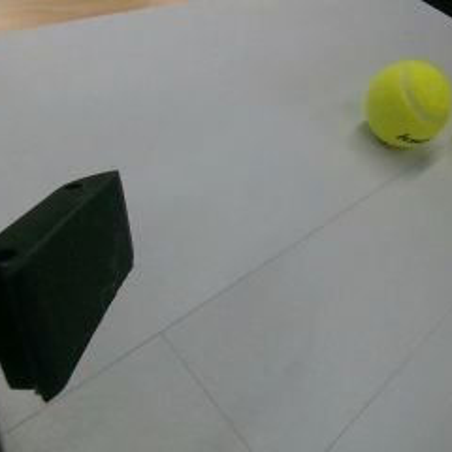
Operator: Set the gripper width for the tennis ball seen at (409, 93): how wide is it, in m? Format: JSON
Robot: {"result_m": 0.064}
